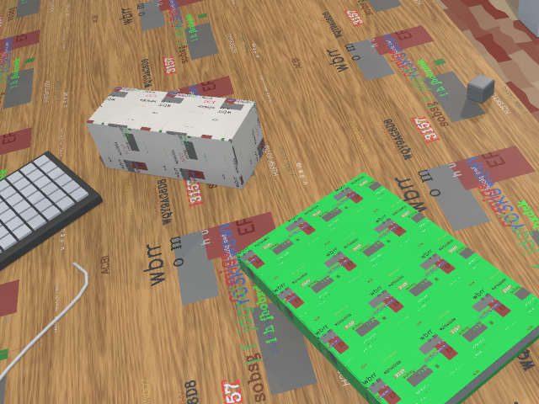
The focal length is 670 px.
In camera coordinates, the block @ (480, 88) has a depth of 790 millimetres.
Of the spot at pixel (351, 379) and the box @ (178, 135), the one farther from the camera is the box @ (178, 135).
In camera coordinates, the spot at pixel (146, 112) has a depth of 778 millimetres.
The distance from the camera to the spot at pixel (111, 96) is 814 millimetres.
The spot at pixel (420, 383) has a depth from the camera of 536 millimetres.
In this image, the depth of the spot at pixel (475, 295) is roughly 586 millimetres.
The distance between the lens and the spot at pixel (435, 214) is 692 millimetres.
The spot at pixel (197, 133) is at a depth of 734 millimetres.
